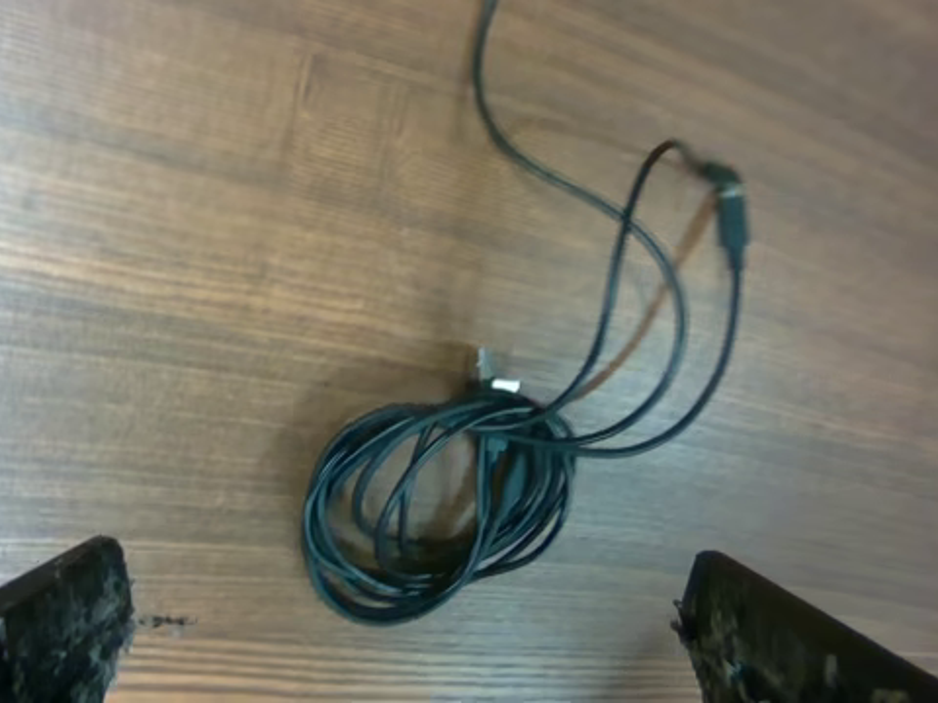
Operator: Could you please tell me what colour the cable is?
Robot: The cable is black.
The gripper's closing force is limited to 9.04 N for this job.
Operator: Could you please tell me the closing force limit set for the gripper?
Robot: 9.04 N
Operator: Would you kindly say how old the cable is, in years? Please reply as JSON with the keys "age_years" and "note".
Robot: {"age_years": null, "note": "The cable's age can't be told from the photo."}
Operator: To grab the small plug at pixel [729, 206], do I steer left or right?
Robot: Right
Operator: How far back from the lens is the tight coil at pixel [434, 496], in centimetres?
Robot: 26.4 centimeters
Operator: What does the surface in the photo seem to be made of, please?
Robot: Wood, or a wood-look material
